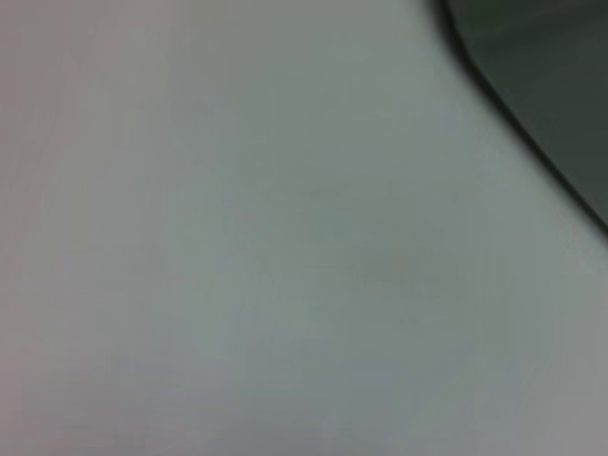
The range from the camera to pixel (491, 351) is 24.4cm.
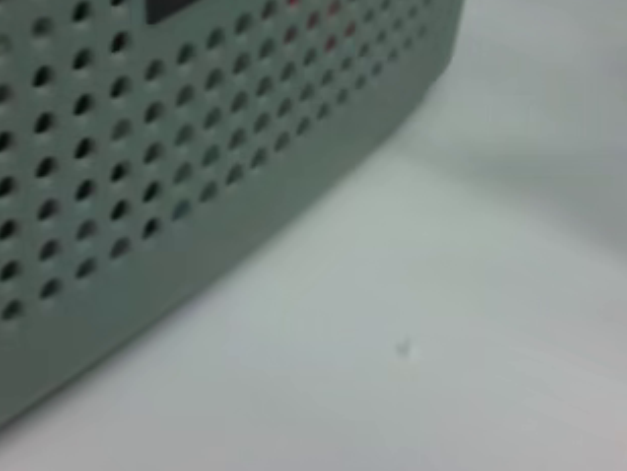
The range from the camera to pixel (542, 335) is 32.5cm.
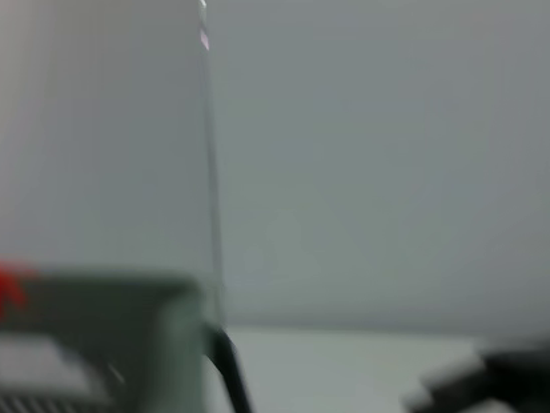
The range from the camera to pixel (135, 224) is 80.6cm.
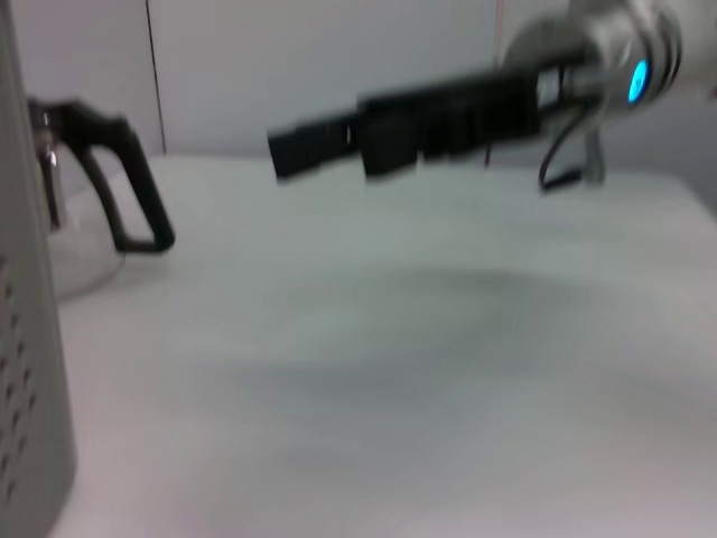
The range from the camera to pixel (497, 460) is 30.4cm.
